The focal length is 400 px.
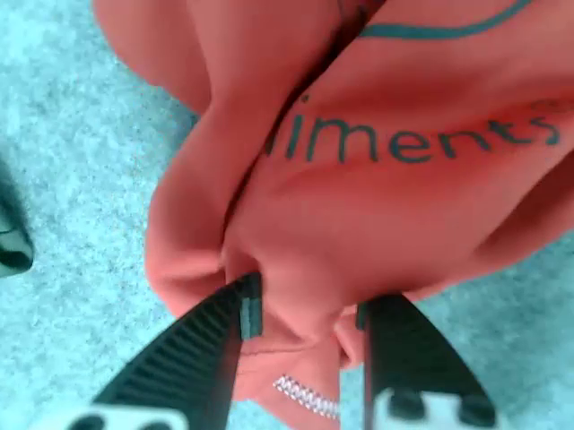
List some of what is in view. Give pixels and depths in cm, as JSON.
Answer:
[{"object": "red shirt", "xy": [378, 179], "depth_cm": 11.7}]

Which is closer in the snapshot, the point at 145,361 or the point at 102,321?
the point at 145,361

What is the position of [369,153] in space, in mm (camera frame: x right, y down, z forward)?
(25, -18, 119)

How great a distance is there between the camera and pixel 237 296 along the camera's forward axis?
0.117 m

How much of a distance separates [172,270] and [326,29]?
90 mm

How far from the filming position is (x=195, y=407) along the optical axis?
0.080 m

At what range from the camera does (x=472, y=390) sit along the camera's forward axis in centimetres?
7.9

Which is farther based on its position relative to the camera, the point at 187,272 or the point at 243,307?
the point at 187,272

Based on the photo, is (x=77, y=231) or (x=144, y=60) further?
(x=77, y=231)

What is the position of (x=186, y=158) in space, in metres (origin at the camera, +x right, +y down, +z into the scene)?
(-0.030, -0.018, 0.124)

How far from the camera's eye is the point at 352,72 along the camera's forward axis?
0.118 m

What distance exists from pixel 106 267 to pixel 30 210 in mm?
33

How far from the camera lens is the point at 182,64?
124mm

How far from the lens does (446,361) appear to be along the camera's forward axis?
8.8cm

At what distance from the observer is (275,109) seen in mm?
126

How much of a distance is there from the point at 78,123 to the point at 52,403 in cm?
12.9

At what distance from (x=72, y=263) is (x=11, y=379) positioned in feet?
0.228

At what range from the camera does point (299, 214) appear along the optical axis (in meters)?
0.122
